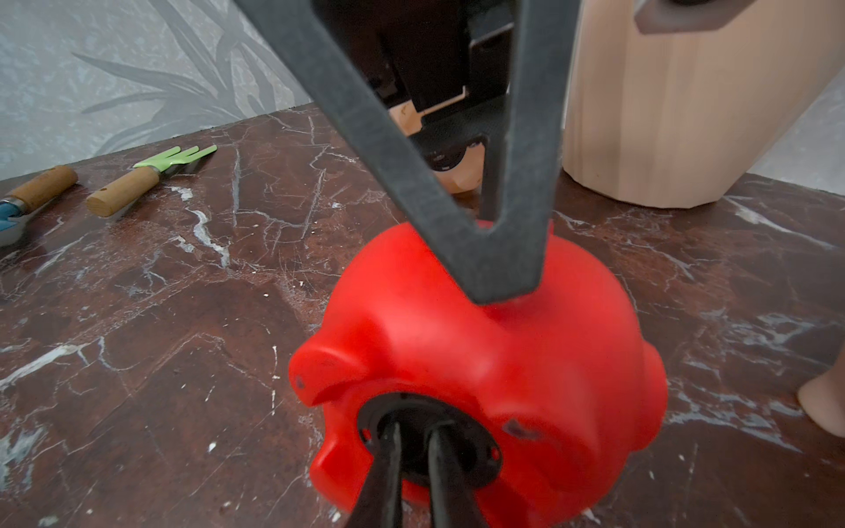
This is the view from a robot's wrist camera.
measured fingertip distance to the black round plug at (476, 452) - 24 millimetres.
